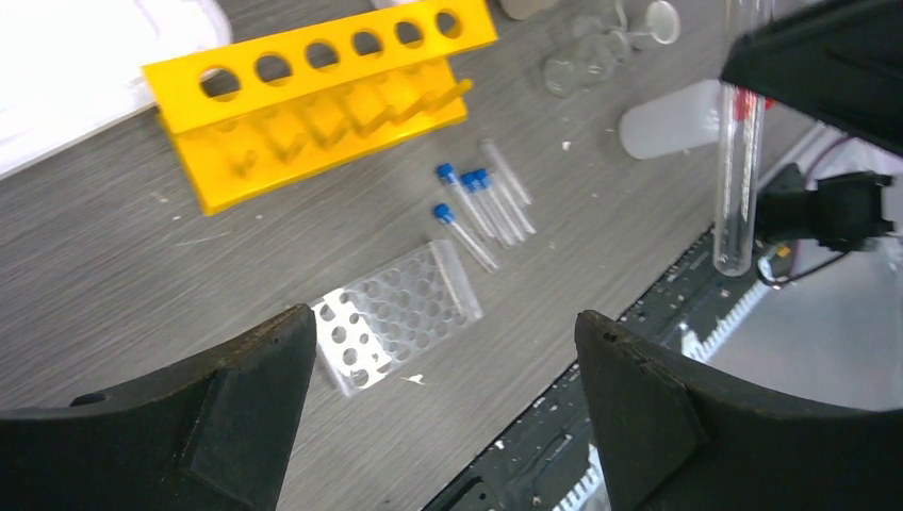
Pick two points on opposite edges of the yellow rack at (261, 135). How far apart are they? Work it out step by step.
True size ~ 24.2 cm
Edges: (173, 142), (492, 24)
Size in the image = sqrt((492 - 173)**2 + (142 - 24)**2) = 340 px
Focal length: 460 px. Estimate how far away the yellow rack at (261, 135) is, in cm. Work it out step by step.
Depth = focal length * true size / size in the image = 460 * 24.2 / 340 = 32.7 cm
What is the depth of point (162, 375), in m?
0.089
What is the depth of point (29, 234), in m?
0.295
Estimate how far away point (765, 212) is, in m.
0.589
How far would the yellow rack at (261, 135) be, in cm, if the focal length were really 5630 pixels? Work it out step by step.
Depth = focal length * true size / size in the image = 5630 * 24.2 / 340 = 400.7 cm
